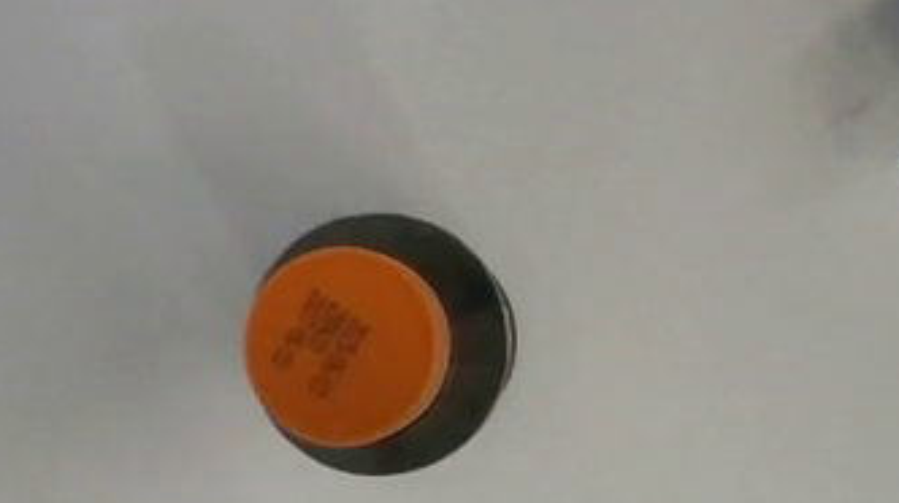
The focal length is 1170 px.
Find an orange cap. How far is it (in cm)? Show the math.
Location: (350, 325)
Opposite edges: (247, 347), (450, 347)
Apparent span = 450 - 247 = 203 px
Physical span ~ 2.9 cm
Distance = focal length * physical span / apparent span = 1170 * 2.9 / 203 = 16.7 cm
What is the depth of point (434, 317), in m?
0.164
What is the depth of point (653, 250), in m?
0.245
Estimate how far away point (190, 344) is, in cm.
27.0
